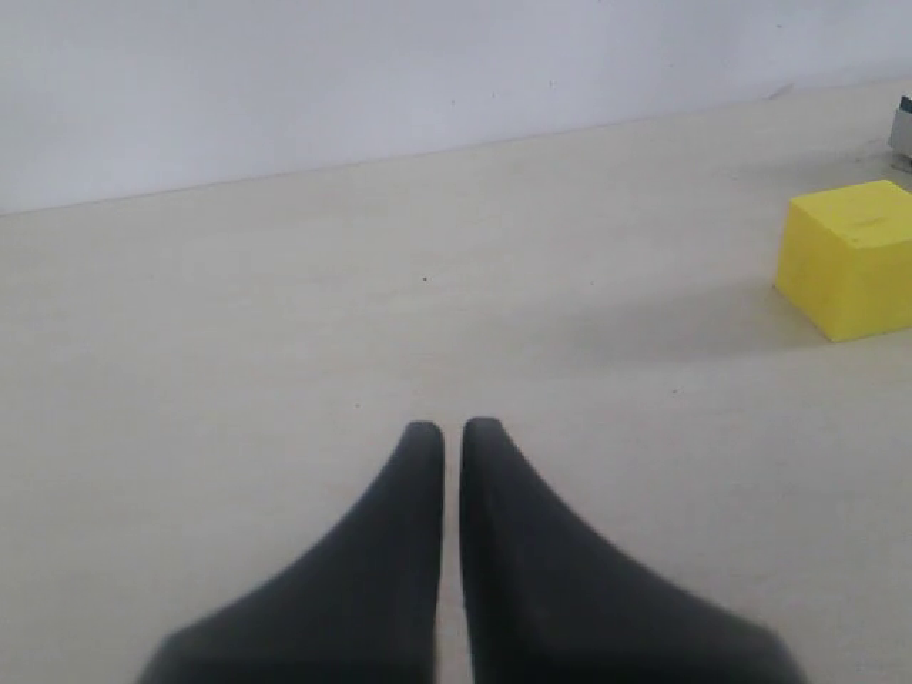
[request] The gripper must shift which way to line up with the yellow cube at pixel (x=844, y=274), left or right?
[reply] right
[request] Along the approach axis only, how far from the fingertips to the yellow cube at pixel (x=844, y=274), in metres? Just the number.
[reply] 0.247
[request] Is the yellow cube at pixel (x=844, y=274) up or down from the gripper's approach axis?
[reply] down
